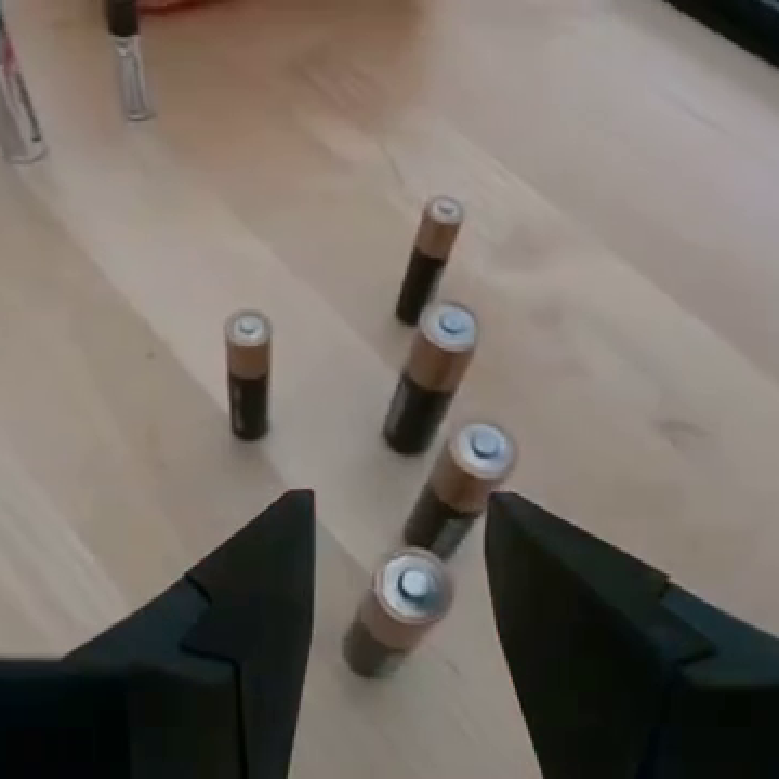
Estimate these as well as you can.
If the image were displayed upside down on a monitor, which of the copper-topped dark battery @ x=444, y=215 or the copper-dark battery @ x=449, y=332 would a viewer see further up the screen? the copper-dark battery
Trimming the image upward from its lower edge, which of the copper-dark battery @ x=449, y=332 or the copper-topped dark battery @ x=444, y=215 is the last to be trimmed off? the copper-topped dark battery
